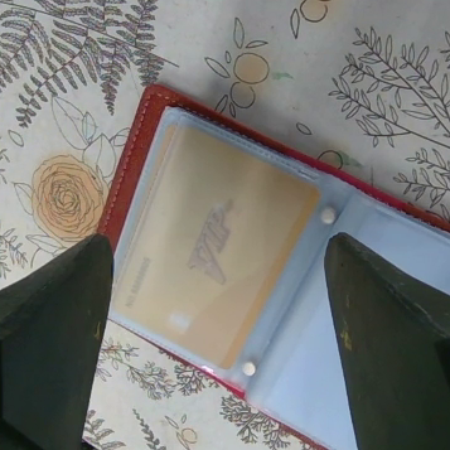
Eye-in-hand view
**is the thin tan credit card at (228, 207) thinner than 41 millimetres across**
no

